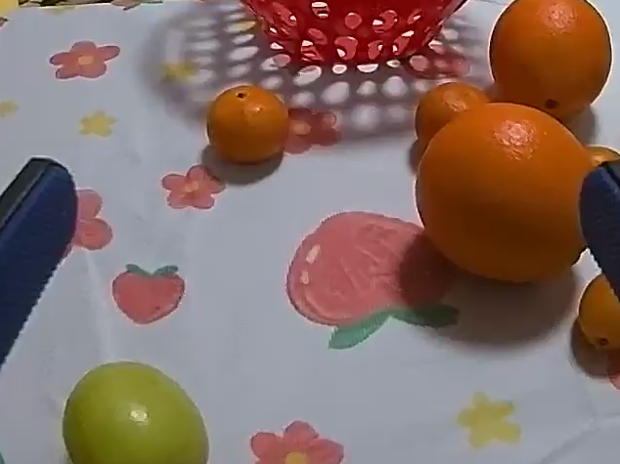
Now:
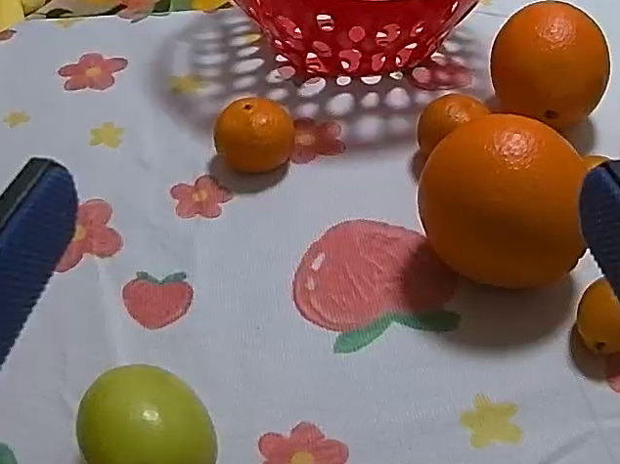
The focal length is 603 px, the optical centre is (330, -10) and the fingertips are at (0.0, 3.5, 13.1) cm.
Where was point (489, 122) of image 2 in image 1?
[488, 111]
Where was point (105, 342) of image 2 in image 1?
[93, 337]
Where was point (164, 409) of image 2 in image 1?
[153, 408]
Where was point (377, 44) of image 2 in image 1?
[374, 31]
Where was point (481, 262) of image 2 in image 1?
[480, 255]
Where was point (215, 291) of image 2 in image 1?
[207, 285]
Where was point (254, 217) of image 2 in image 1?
[248, 208]
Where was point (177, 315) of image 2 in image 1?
[168, 309]
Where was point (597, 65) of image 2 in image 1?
[599, 54]
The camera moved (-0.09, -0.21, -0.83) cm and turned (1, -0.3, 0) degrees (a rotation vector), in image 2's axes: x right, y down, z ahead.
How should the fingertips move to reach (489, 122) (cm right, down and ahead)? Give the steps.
In image 1: (488, 111)
Lens distortion: small
Without the rotation = (488, 111) rotated by (-1, 0.3, 0) degrees = (492, 122)
Disparity in x = 492 − 489 = 3 px, too small to triangulate
Depth ≈ 25.7 cm
Right of the camera ≈ 7.1 cm
Down from the camera ≈ 5.9 cm
From the fingertips = (right, down, depth) − fingertips = (7.1, 5.9, 25.7) − (0.0, 3.5, 13.1) = (7.1, 2.4, 12.6) cm
Would closing now pinch that exact spot? no
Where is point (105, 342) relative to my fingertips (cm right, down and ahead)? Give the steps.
In image 1: (93, 337)
Lens distortion: too large to triangulate
Depth ≈ 22.4 cm
Right of the camera ≈ -10.2 cm
Down from the camera ≈ 15.9 cm
From the fingertips = (right, down, depth) − fingertips = (-10.2, 15.9, 22.4) − (0.0, 3.5, 13.1) = (-10.2, 12.4, 9.3) cm
Would closing now pinch that exact spot? no
